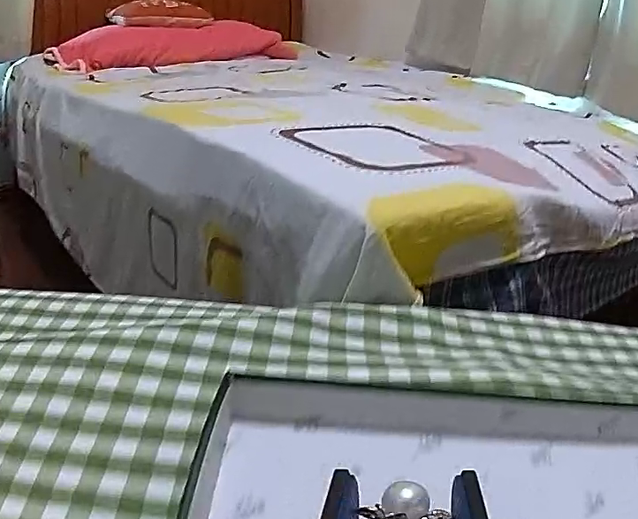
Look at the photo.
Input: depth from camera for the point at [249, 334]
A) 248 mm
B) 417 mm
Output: B)
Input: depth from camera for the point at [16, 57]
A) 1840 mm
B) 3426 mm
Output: A)
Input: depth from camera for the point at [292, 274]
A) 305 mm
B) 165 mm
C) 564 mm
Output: C)
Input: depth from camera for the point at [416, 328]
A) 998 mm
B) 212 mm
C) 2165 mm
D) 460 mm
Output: D)
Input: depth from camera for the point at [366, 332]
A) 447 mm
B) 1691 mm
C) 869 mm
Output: A)
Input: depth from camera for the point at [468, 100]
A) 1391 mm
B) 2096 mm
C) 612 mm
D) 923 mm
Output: A)
